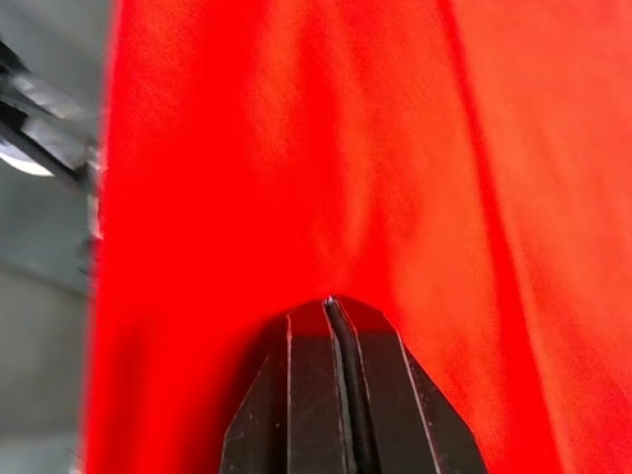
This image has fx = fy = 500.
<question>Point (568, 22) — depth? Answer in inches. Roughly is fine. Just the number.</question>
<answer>5</answer>
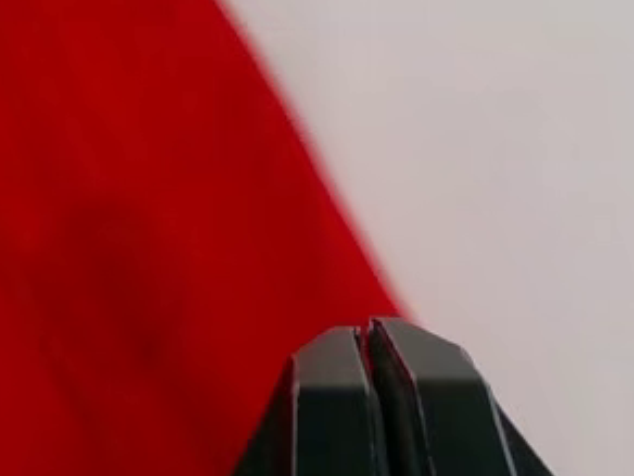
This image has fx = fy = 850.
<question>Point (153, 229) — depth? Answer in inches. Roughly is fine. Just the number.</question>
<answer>6</answer>
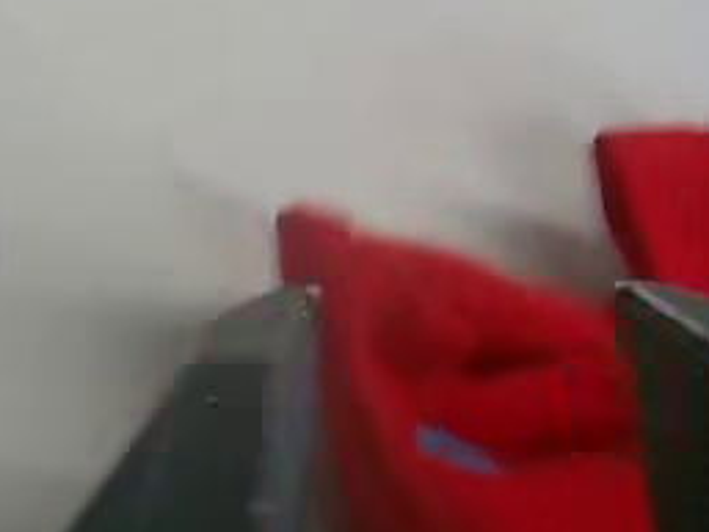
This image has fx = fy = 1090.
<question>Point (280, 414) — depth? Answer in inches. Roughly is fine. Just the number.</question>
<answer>3</answer>
